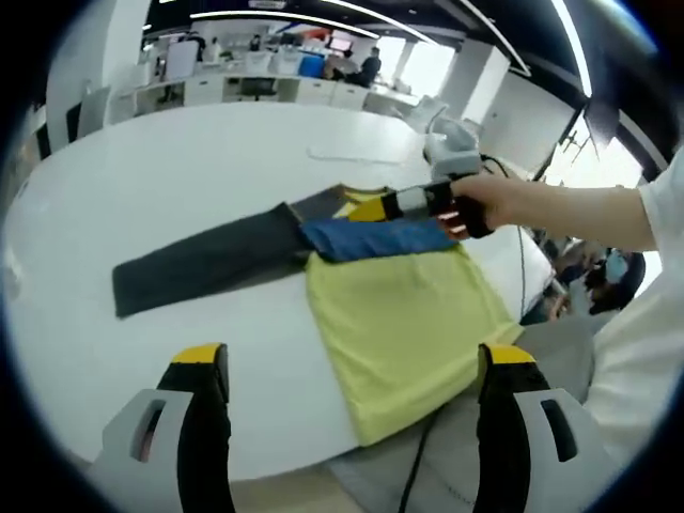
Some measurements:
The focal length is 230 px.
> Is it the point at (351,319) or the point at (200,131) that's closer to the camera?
The point at (351,319).
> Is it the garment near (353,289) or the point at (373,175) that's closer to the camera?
The garment near (353,289).
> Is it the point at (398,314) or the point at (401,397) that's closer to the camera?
The point at (401,397).
